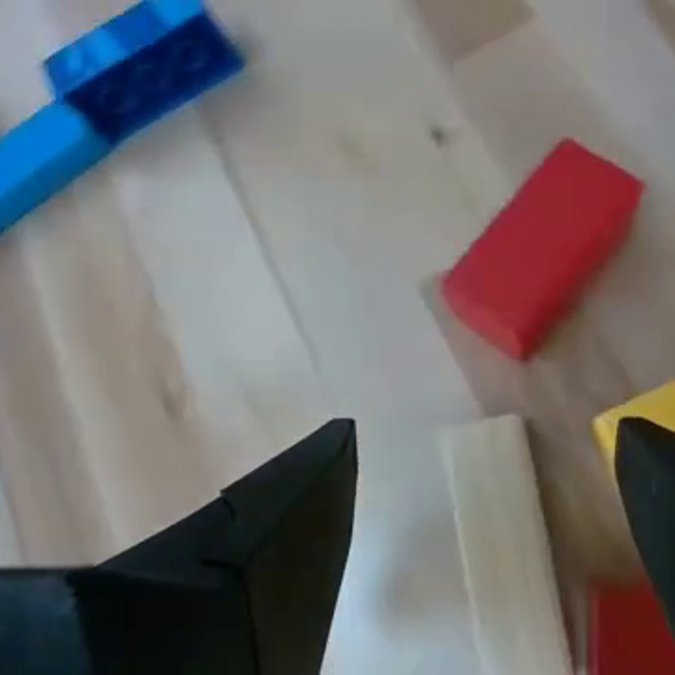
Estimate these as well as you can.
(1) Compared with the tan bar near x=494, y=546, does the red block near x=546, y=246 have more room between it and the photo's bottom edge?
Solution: yes
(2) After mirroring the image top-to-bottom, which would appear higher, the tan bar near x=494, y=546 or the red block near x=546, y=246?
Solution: the tan bar
